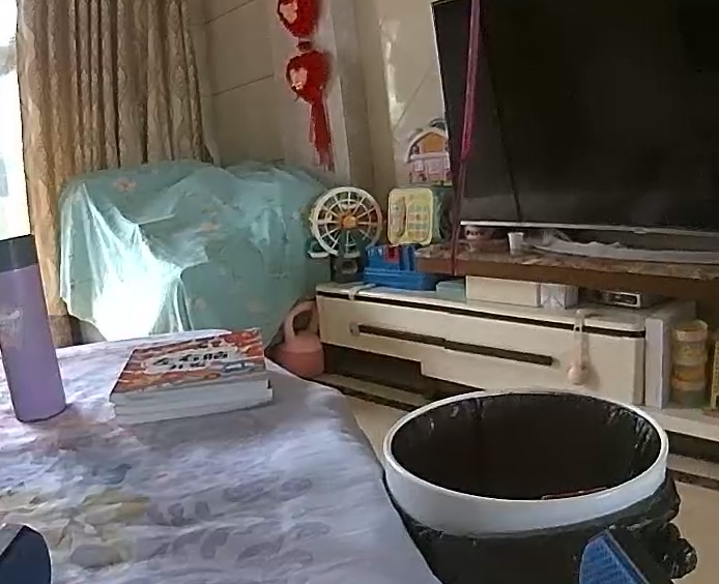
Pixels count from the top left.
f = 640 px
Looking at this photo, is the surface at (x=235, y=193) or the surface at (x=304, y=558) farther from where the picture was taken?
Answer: surface at (x=235, y=193)
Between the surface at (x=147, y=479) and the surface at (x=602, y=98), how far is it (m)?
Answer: 1.38
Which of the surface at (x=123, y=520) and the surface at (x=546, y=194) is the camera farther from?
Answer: surface at (x=546, y=194)
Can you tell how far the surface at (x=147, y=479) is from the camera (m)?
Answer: 0.40
